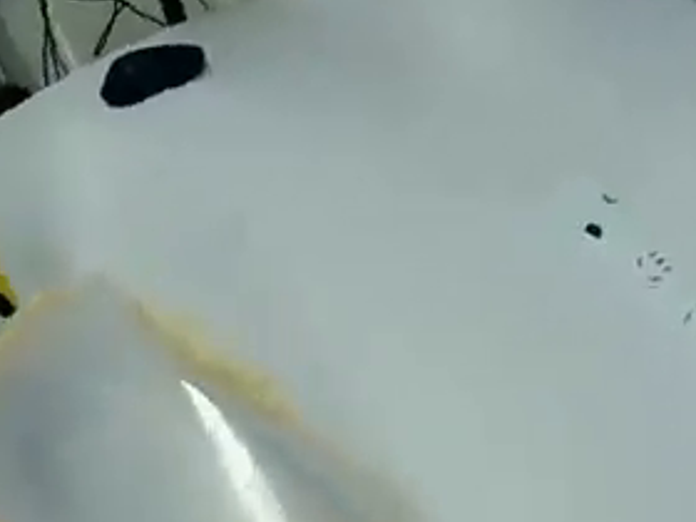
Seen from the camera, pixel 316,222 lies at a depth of 315mm.
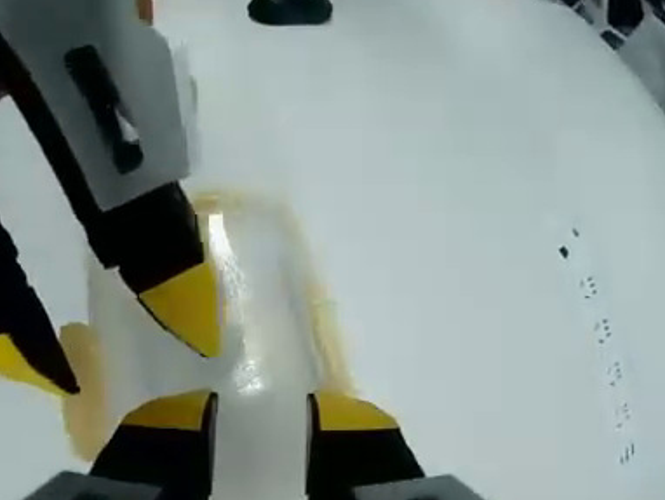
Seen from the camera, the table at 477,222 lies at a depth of 284mm.
